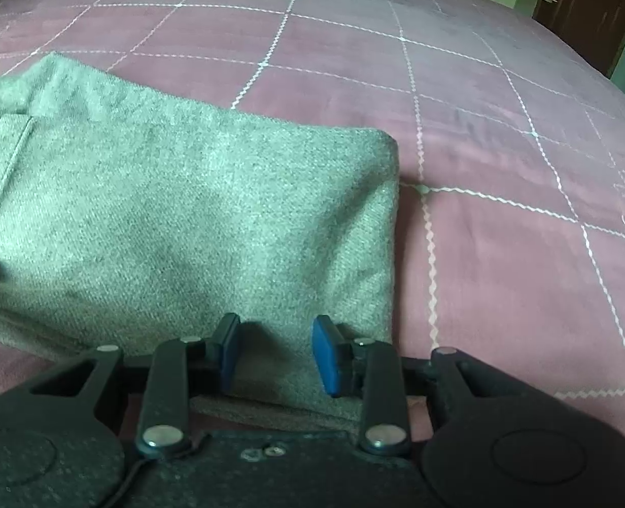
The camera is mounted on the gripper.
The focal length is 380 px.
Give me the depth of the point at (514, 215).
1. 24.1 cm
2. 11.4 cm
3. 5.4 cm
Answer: 1
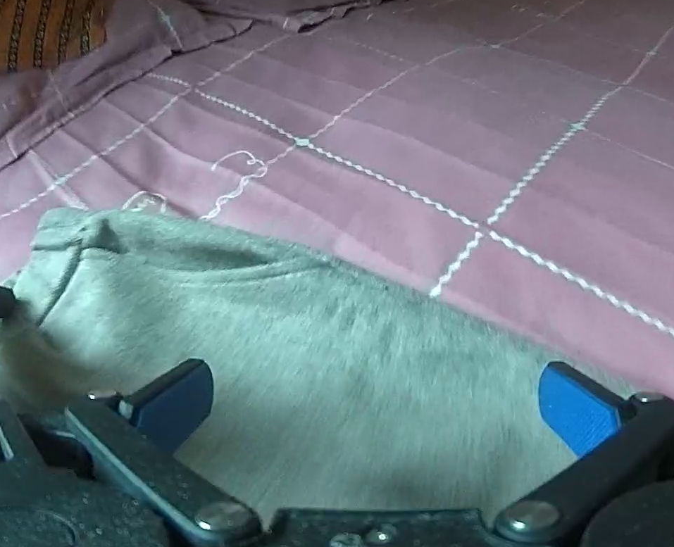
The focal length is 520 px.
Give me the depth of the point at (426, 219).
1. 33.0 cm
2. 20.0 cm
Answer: 1
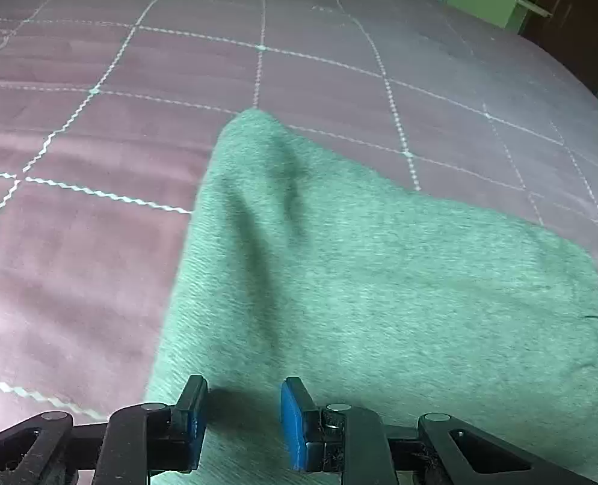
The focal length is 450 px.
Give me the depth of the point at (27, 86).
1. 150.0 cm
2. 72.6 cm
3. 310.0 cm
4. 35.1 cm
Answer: 4
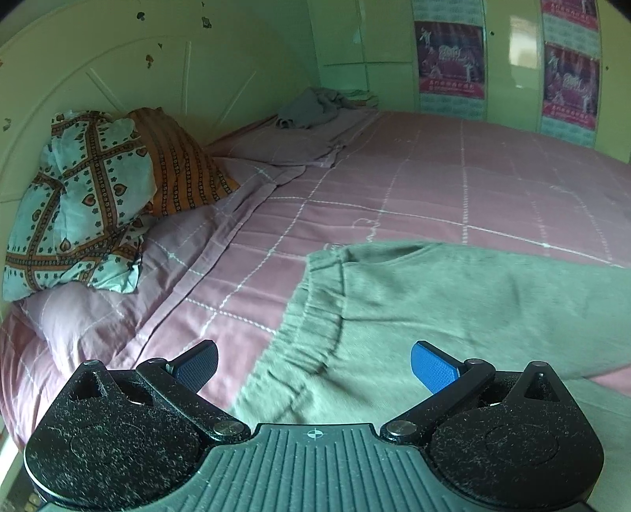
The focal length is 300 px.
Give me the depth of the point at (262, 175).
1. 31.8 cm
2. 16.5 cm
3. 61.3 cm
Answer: 3
